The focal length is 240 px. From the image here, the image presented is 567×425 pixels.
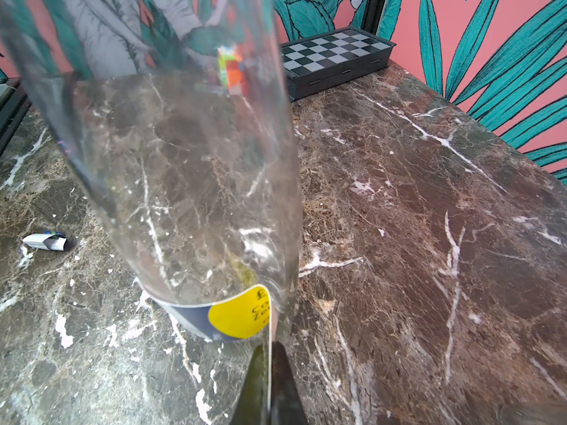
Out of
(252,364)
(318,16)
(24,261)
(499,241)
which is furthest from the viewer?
(318,16)

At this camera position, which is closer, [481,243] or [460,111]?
[481,243]

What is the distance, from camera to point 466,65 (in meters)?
0.433

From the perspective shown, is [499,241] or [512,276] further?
[499,241]

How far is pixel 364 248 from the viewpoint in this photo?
250 mm

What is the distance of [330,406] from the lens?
169mm

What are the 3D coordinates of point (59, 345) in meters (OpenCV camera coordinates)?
(-0.184, 0.102, 0.179)

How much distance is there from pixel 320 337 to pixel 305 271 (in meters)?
0.056

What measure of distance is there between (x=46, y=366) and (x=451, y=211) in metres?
0.407

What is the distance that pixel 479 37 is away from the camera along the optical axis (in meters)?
0.409

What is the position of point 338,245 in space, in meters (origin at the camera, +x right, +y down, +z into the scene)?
(0.056, 0.032, 0.250)

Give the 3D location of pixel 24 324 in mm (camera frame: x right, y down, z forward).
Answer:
(-223, 89, 186)

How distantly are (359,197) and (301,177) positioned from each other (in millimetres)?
73

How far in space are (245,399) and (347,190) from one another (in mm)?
260

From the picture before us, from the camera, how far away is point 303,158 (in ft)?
1.083

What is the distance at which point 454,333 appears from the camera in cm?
20.6

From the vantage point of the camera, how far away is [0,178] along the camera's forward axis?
0.926 feet

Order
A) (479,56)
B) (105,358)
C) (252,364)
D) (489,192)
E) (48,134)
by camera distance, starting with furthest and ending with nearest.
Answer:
(479,56), (48,134), (489,192), (105,358), (252,364)

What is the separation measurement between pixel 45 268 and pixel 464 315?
39.1cm

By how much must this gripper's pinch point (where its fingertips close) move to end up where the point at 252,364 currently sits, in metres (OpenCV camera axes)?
(-0.004, -0.006, -0.016)

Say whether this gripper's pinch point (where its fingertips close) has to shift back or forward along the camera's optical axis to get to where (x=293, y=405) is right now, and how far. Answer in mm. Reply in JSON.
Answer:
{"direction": "back", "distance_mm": 31}

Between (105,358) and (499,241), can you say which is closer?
(105,358)

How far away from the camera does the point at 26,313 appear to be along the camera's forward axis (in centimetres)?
19.1

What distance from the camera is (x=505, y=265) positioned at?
0.246 metres

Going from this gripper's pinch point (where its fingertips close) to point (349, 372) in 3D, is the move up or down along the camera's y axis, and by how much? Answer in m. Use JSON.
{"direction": "down", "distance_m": 0.061}

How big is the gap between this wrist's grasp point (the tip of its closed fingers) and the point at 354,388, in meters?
0.123

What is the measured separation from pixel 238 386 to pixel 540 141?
48.8 centimetres
